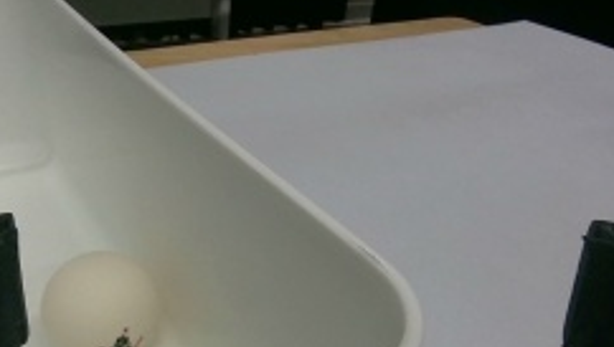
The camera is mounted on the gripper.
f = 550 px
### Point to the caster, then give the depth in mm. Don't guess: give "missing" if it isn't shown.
missing

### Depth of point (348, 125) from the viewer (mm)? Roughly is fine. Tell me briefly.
Point (348, 125) sits 401 mm from the camera.

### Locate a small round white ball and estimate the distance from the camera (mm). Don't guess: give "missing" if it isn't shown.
(100, 310), 168 mm

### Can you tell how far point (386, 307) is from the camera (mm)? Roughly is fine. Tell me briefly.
Point (386, 307) has a depth from the camera of 106 mm.

